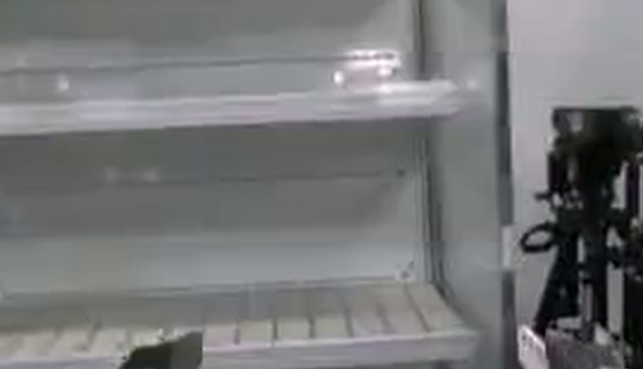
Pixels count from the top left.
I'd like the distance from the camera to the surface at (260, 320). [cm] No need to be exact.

128 cm

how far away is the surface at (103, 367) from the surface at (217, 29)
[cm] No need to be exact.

71 cm

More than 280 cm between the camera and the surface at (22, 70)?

No

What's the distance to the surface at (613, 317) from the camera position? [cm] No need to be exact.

128 cm

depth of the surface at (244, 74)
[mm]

1533 mm

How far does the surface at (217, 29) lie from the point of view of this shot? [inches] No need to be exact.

60 in

